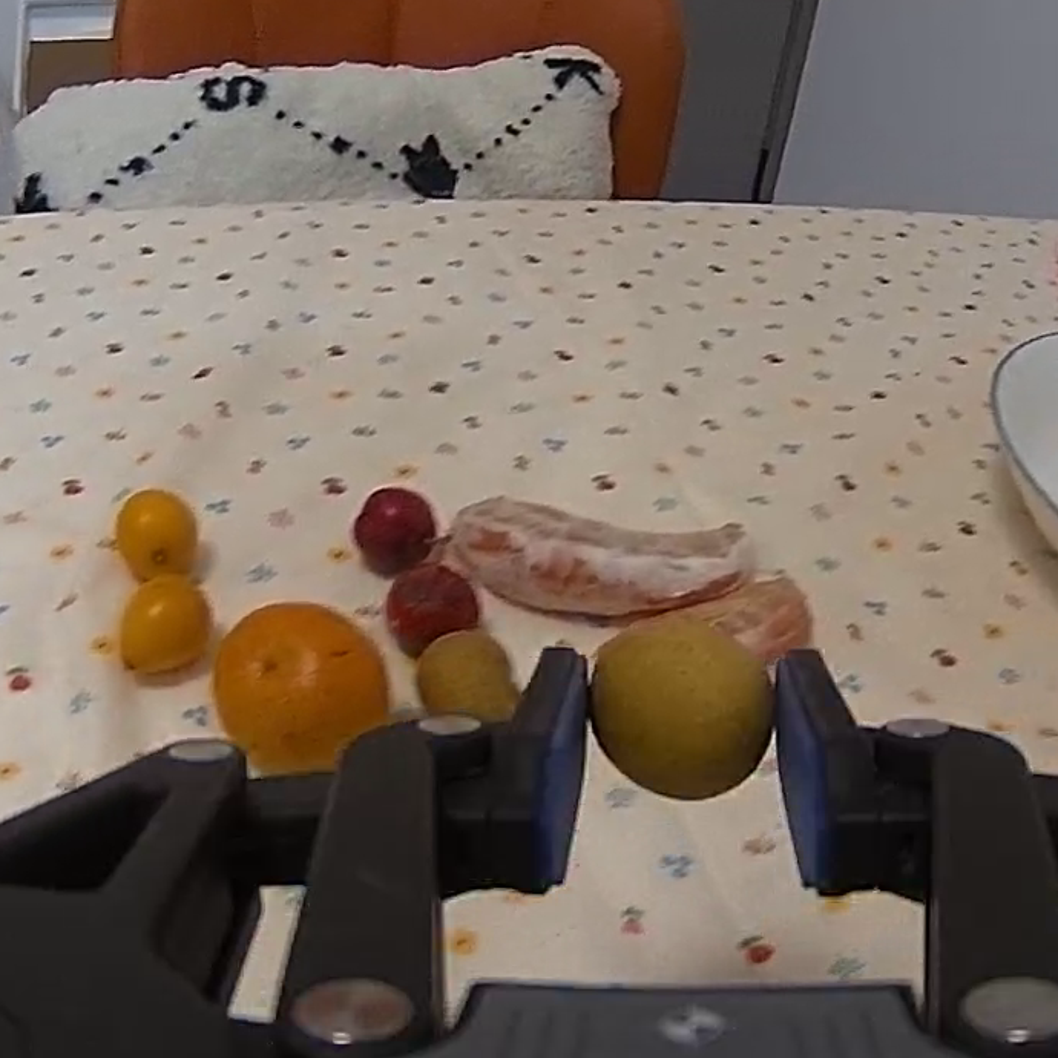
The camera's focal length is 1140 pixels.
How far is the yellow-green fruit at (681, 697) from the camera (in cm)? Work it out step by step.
Physical size ≈ 2.2 cm
Endpoints: (681, 623), (681, 798)
Apparent size = 798 - 623 = 175 px
Distance from the camera = focal length * physical size / apparent size = 1140 * 2.2 / 175 = 14.3 cm
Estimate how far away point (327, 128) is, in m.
0.782
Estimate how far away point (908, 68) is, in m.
1.778
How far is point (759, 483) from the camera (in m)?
0.397
